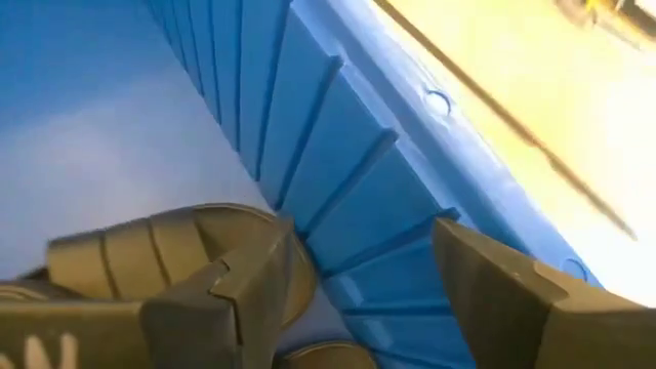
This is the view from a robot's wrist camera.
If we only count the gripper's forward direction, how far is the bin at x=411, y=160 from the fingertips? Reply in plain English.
0.5 inches along the approach axis.

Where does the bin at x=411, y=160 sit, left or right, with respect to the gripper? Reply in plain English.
Hmm, right.

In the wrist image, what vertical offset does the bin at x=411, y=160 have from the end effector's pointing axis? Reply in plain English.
It's 0.9 inches up.

